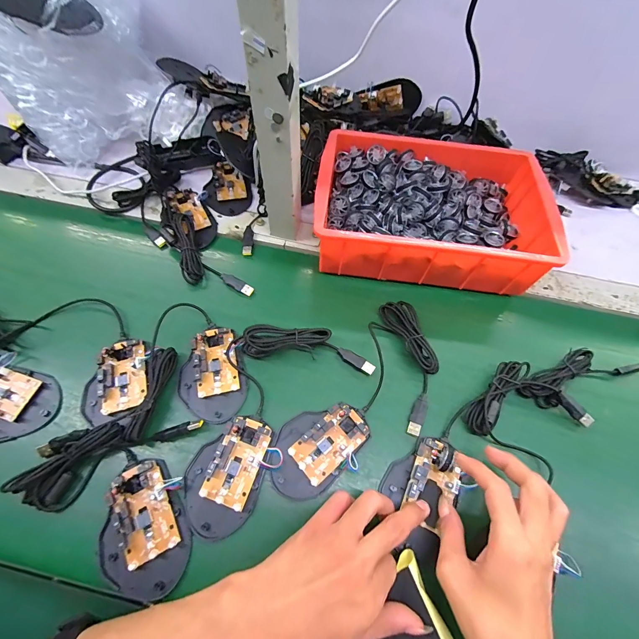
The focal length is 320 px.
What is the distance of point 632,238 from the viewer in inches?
19.33

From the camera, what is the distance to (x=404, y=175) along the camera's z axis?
1.428ft

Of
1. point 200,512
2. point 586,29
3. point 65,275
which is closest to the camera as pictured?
point 200,512

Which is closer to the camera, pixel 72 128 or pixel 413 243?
pixel 413 243

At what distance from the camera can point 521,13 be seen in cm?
56.5

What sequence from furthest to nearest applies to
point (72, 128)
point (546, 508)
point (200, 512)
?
point (72, 128) > point (200, 512) > point (546, 508)

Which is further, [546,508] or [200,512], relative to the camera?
[200,512]

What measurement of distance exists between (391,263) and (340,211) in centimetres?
9.9

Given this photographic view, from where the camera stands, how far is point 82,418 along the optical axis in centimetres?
33.7

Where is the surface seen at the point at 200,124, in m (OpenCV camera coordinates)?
(-0.196, -0.321, 0.523)

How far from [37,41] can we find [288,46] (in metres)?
0.373

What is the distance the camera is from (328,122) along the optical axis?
492 mm

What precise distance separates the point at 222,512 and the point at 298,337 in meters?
0.187

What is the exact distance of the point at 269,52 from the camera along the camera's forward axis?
0.259m

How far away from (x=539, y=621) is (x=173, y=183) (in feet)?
2.009

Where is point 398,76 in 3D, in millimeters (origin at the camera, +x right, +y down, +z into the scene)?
(123, -381, 496)

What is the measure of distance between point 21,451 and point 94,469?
8.0 centimetres

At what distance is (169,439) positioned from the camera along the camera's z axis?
330 mm

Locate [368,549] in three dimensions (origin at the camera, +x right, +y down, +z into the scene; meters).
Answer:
(0.037, 0.176, 0.244)

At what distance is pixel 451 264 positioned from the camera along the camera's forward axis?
1.269 ft

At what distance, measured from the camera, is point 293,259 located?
0.456 meters

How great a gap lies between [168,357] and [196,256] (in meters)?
0.144

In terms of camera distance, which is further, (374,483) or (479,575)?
(374,483)
